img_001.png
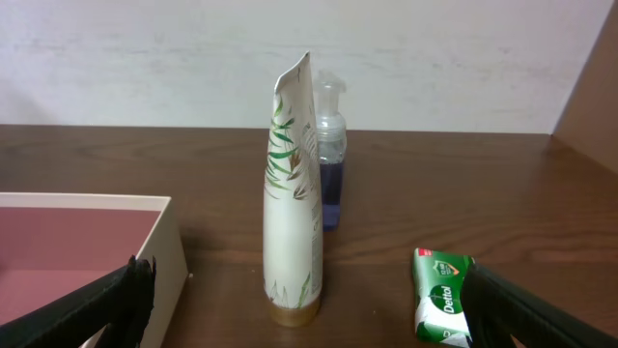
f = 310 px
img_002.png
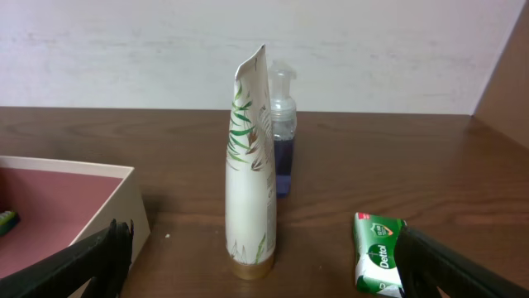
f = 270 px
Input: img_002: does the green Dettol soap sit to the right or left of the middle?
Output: right
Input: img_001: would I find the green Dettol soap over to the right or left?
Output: right
